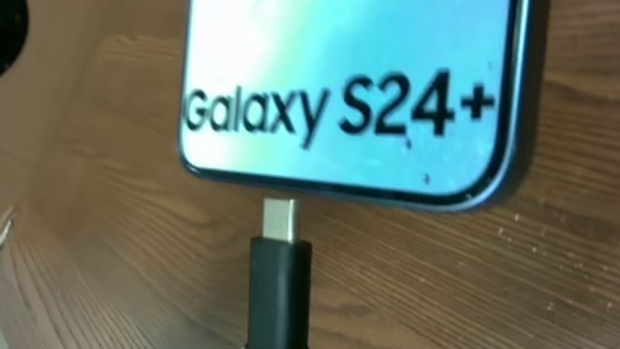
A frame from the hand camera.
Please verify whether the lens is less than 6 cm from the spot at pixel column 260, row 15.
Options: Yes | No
No
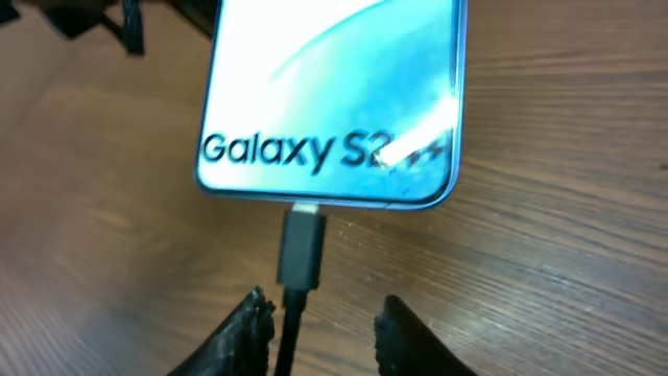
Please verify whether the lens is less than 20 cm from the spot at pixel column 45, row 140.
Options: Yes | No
No
